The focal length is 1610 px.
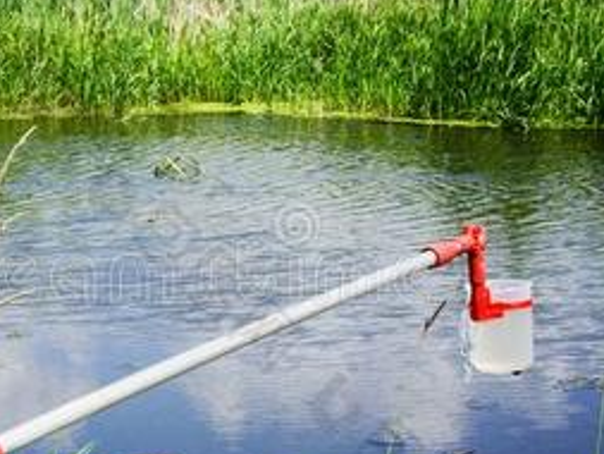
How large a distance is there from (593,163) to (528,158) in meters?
0.39

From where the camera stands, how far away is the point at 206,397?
4869mm

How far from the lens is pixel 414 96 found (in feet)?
37.9

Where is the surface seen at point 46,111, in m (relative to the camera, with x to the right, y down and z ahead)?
(-1.92, -0.87, 12.00)

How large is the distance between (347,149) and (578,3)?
212 centimetres

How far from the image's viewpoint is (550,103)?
11.0 metres

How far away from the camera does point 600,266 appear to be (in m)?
6.59

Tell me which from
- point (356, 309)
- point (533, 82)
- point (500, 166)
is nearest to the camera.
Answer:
point (356, 309)

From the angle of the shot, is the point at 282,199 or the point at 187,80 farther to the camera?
the point at 187,80

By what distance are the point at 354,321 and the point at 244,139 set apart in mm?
4790

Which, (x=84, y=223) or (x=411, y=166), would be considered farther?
(x=411, y=166)

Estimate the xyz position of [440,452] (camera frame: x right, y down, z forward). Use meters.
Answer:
(0.37, 0.61, 4.34)

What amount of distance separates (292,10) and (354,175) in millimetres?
3795

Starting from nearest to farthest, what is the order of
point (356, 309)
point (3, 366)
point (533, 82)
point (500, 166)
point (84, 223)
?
1. point (3, 366)
2. point (356, 309)
3. point (84, 223)
4. point (500, 166)
5. point (533, 82)

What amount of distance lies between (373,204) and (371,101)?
3.78 meters

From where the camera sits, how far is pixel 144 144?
33.6ft

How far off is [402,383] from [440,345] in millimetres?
544

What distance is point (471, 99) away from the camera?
37.1ft

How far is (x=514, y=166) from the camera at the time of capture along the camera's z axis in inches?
366

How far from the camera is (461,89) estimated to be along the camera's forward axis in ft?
37.3

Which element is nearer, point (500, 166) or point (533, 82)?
point (500, 166)

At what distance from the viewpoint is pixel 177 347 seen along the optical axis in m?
5.35

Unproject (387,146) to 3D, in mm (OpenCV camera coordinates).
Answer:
(536, -501, 10147)
